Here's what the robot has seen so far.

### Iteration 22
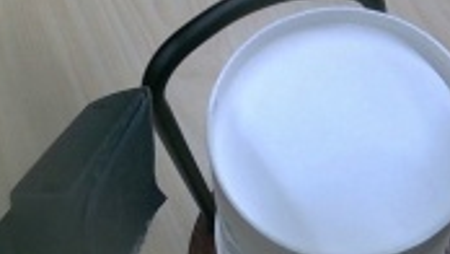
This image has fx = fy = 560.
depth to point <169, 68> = 5.5in

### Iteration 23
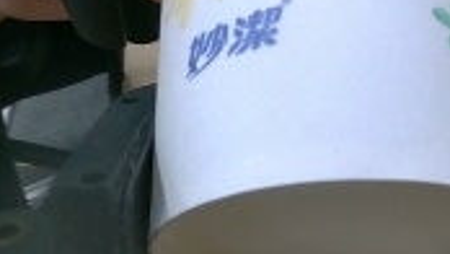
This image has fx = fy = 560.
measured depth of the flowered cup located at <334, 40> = 2.3in
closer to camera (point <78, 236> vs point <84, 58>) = point <78, 236>

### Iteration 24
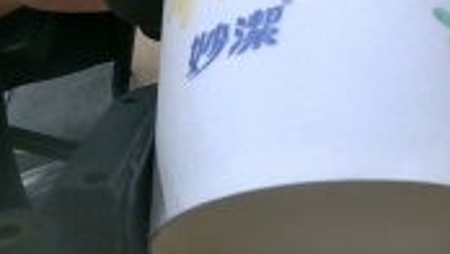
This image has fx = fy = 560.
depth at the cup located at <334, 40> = 2.3in
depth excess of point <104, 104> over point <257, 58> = 61.2in
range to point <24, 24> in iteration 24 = 15.1in
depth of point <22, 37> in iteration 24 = 14.8in
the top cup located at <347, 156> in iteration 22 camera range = 4.3in
